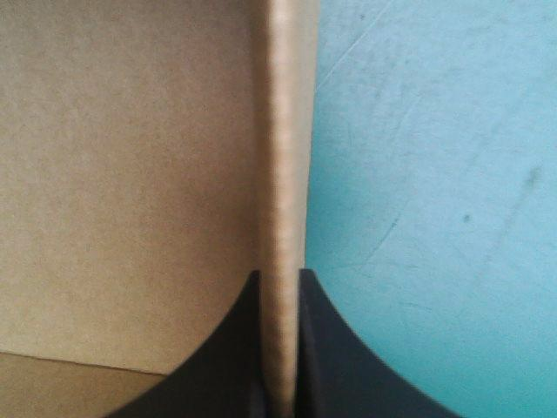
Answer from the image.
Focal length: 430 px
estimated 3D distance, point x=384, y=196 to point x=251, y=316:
15 cm
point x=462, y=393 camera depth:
24 cm
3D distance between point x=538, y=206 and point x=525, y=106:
5 cm
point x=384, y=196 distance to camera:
23 cm
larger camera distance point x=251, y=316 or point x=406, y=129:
point x=406, y=129
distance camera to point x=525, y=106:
21 cm
